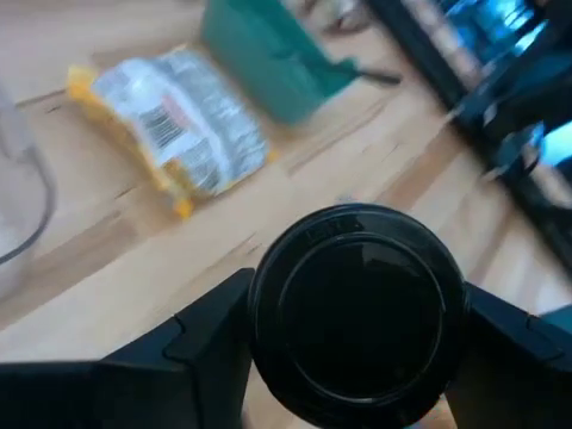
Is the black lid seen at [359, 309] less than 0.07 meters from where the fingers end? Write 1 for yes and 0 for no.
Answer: 1
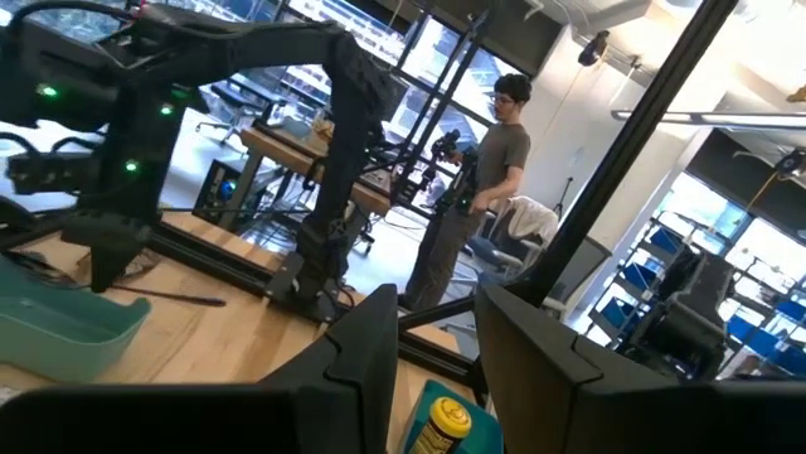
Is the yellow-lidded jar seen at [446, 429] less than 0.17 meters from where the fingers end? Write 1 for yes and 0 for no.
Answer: 0
